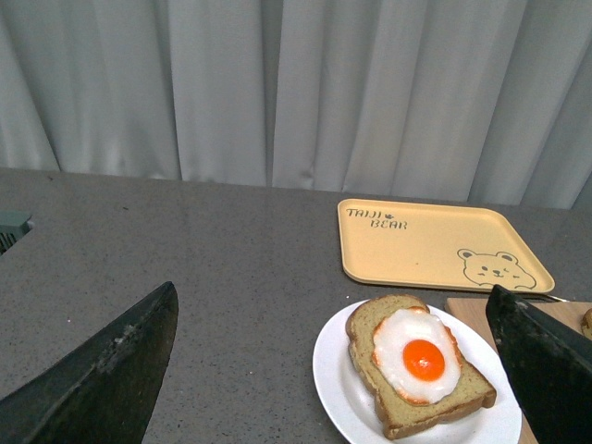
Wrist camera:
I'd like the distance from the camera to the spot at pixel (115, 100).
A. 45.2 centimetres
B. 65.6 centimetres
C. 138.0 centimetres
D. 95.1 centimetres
B

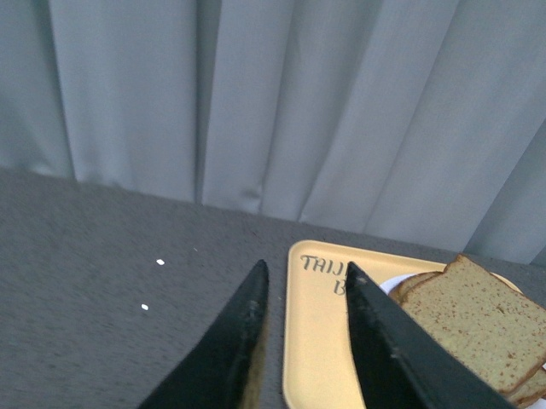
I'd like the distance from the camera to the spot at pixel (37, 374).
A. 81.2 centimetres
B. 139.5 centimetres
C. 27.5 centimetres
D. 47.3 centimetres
C

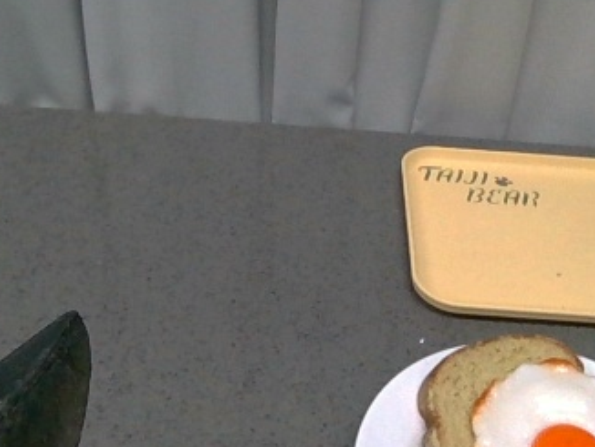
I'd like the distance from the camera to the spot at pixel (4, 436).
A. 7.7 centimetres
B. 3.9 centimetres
A

